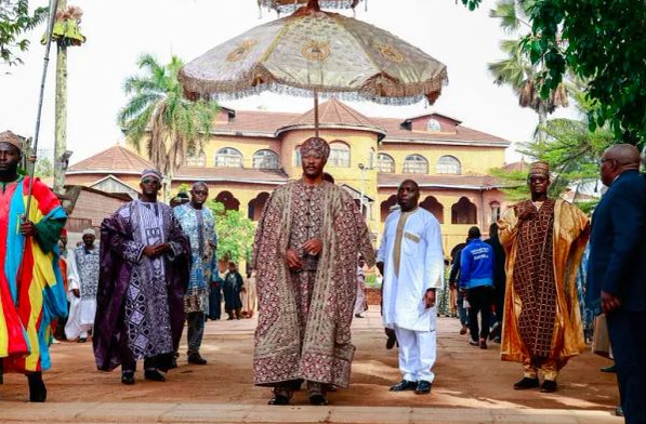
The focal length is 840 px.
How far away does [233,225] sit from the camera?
4225 cm

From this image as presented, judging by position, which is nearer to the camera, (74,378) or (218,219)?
(74,378)

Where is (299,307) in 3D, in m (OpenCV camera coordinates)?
(-0.18, 0.71, 6.24)

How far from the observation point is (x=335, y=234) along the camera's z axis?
6.32 meters

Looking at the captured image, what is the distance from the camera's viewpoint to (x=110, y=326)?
7.34 metres

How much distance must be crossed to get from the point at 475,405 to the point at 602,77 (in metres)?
3.86

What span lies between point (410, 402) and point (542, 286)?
5.53ft

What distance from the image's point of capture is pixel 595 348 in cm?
562

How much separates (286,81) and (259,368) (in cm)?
285

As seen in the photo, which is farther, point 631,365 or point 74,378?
point 74,378

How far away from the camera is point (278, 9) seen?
8.61 meters

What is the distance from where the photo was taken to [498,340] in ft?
41.4

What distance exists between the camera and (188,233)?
9.11 meters

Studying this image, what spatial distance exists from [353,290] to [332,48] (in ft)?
8.66

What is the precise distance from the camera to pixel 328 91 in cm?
807

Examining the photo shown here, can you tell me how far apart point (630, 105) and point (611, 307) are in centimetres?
457

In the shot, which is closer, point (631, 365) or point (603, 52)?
point (631, 365)

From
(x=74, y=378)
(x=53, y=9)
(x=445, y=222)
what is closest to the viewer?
(x=53, y=9)

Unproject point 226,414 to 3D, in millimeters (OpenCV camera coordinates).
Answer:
(-596, 1255, 5186)

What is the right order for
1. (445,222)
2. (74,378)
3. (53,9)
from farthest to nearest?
(445,222) > (74,378) > (53,9)

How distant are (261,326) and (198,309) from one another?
288cm

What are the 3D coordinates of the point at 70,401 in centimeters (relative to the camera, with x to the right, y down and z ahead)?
(-185, 139, 615)

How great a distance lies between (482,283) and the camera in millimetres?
11629
